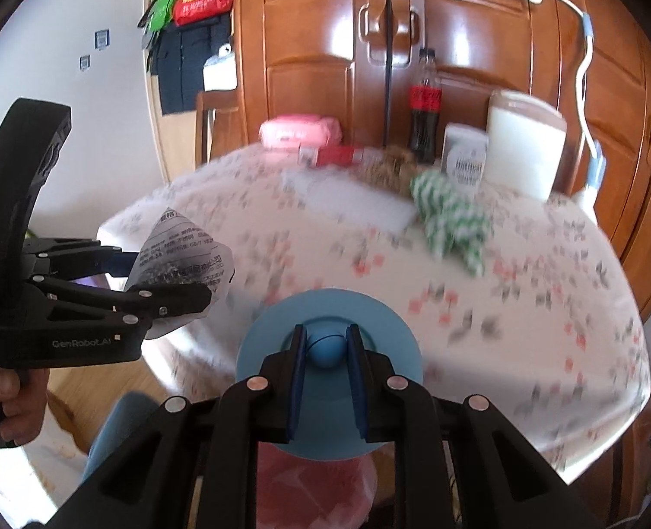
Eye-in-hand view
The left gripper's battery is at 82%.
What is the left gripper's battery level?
The left gripper's battery level is 82%.
Is the surface at 427,405 further back in the scene than the blue bin lid seen at 329,318? Reply YES or NO.
NO
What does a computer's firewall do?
It monitors network traffic and blocks connections that aren't allowed.
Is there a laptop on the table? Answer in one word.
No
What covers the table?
The table is covered with a white cloth with a floral pattern.
how far apart the surface at 308,122 and the wooden wardrobe seen at 317,46
209 millimetres
Compute the depth of the surface at 344,477 in camera coordinates.
569 millimetres
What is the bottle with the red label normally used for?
Holding a drink
Tell me the distance between the camera and the wooden wardrobe seen at 317,46.
464 millimetres
